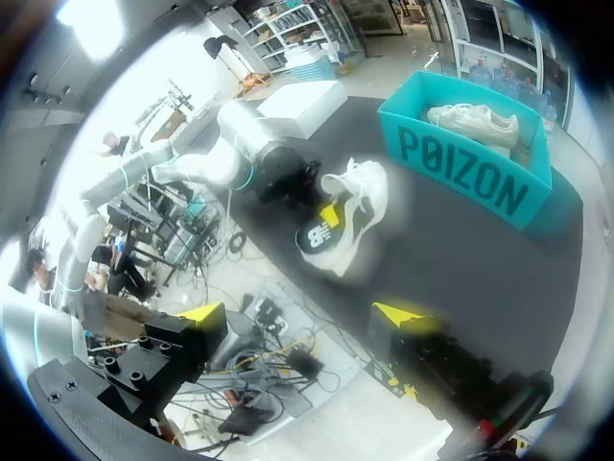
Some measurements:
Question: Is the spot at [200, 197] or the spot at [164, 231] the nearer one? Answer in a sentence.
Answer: It's the spot at [164, 231].

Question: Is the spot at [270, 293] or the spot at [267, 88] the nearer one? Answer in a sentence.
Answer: It's the spot at [270, 293].

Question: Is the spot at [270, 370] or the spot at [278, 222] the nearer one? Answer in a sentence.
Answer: It's the spot at [278, 222].

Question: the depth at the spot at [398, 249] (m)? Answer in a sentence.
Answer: It's 0.38 m away.

